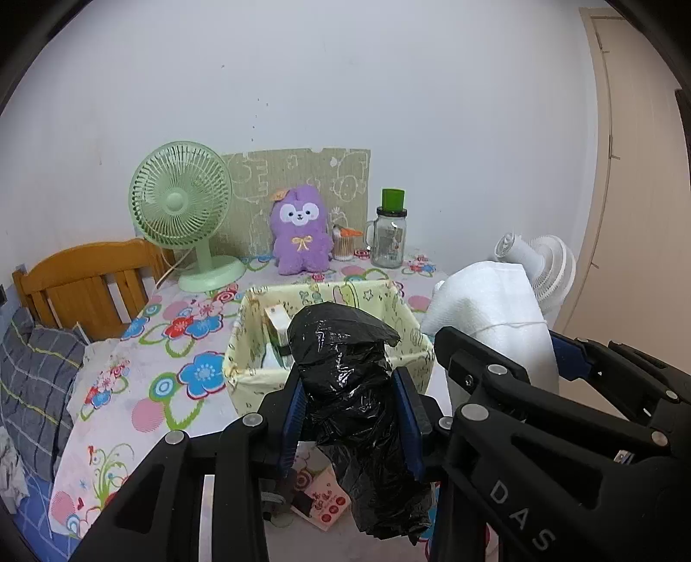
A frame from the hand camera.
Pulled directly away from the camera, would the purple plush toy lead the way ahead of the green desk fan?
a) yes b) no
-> a
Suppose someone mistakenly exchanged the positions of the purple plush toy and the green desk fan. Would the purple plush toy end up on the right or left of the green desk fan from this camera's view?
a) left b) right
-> a
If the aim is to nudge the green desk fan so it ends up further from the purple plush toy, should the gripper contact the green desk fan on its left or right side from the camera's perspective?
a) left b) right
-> b
